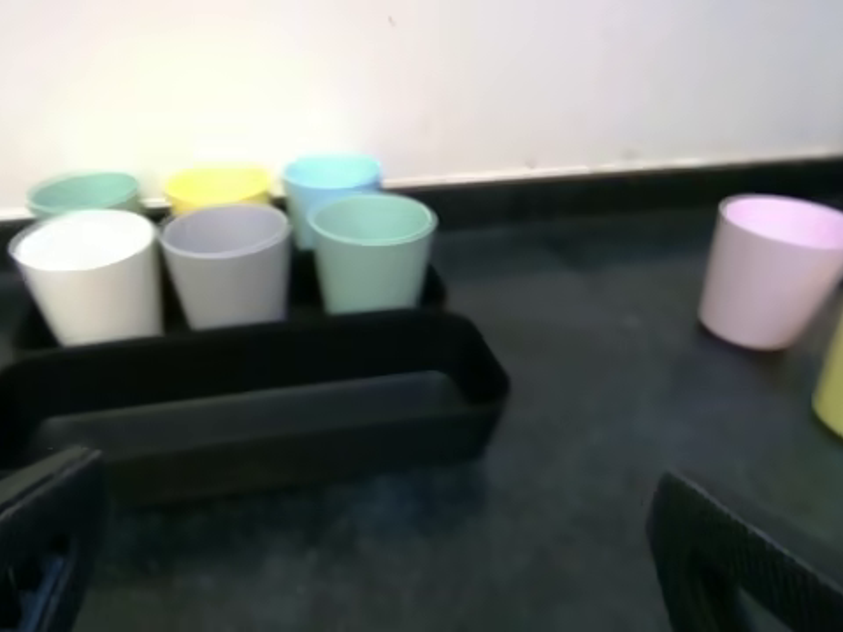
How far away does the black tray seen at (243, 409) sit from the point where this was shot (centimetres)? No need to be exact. 34 centimetres.
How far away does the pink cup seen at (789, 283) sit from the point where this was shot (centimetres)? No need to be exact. 36 centimetres.
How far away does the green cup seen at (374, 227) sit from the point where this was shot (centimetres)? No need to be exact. 41 centimetres.
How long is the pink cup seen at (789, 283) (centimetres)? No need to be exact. 11 centimetres.
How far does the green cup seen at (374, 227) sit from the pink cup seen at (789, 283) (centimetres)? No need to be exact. 27 centimetres.
